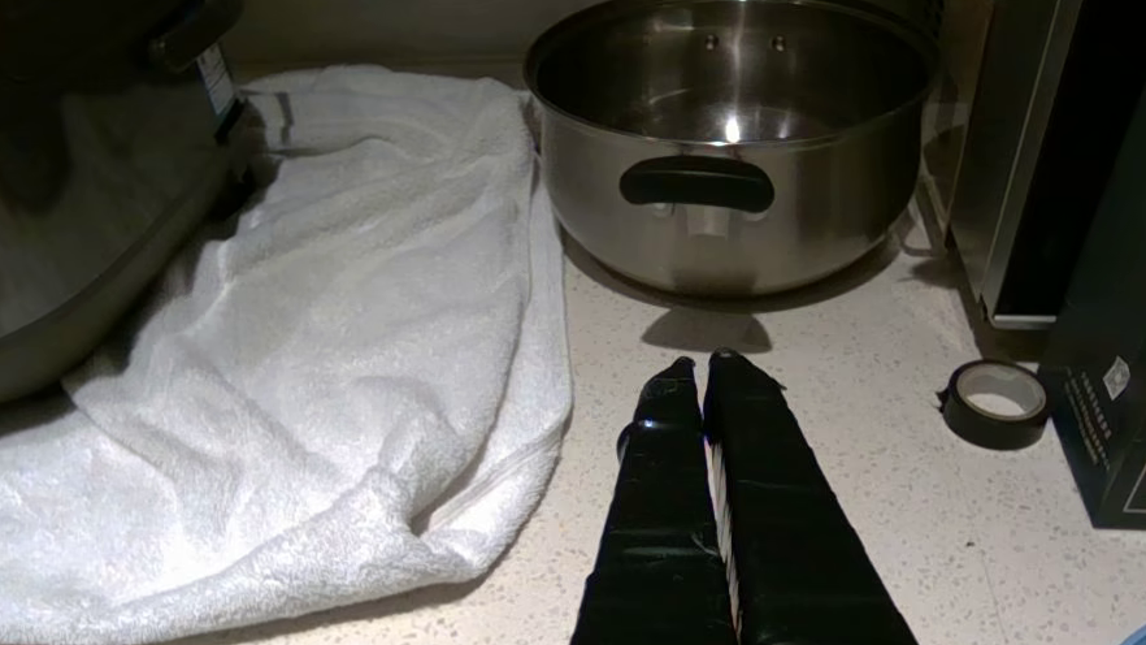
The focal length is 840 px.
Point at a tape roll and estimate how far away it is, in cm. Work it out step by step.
Position in the image: (997, 406)
Edge pixels: (945, 389), (1044, 420)
Size in pixels = sqrt((1044 - 945)**2 + (420 - 389)**2) = 104 px
Physical size ~ 5.1 cm
Distance = focal length * physical size / size in pixels = 840 * 5.1 / 104 = 41.2 cm
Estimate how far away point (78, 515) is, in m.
0.409
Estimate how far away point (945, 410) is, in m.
0.445
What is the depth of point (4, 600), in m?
0.375
